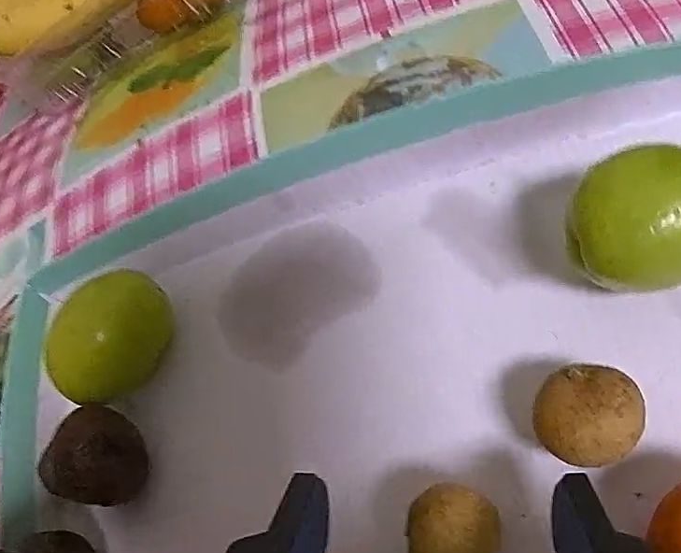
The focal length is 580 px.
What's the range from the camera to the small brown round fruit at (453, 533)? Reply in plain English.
Seen from the camera, the small brown round fruit at (453, 533) lies at a depth of 12.1 centimeters.
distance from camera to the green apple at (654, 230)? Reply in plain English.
The camera sees the green apple at (654, 230) at a depth of 12.1 centimeters.
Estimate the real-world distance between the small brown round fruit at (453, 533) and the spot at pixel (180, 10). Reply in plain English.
The straight-line distance between the small brown round fruit at (453, 533) and the spot at pixel (180, 10) is 30.4 centimeters.
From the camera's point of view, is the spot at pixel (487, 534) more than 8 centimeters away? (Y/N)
Y
